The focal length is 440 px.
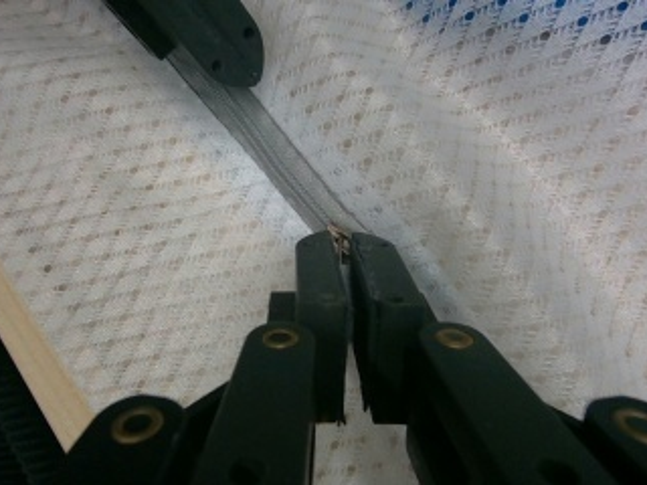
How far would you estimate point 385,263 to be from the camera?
0.267ft

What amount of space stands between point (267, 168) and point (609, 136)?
84 mm

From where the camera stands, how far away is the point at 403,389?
0.236ft

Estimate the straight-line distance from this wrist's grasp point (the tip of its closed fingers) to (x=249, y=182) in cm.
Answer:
3.3

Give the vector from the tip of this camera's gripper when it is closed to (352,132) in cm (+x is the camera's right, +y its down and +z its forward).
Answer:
(0.4, -3.5, 0.2)

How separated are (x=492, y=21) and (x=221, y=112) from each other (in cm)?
7.4

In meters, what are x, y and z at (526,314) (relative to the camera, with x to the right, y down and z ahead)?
(0.051, 0.018, 0.112)

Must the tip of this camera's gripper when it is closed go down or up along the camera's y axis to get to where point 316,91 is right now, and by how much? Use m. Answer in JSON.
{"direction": "up", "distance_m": 0.046}

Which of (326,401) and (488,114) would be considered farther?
(488,114)

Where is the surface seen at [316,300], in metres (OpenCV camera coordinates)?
(-0.001, 0.009, 0.071)

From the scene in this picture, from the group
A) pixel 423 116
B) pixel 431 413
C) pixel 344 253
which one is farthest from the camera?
pixel 423 116

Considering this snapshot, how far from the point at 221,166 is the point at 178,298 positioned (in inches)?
1.48

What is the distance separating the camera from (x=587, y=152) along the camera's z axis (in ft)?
0.369

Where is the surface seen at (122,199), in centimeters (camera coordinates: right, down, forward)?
(-5.5, -1.2, 11.7)

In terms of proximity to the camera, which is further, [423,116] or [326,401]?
[423,116]

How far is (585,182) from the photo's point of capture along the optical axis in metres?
0.114

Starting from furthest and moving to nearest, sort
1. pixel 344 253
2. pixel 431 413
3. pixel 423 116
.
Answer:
pixel 423 116 > pixel 344 253 > pixel 431 413

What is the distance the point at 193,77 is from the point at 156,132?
0.019 m

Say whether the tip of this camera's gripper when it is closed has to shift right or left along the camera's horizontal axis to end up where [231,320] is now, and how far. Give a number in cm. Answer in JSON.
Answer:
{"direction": "left", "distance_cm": 2.7}

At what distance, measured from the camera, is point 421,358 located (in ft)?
0.218

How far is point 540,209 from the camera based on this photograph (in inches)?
4.57

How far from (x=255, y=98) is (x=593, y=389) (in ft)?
0.378

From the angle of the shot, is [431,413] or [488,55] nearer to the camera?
[431,413]

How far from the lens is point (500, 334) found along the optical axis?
0.113 m

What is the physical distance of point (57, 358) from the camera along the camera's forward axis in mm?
117

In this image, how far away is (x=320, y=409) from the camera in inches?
2.78
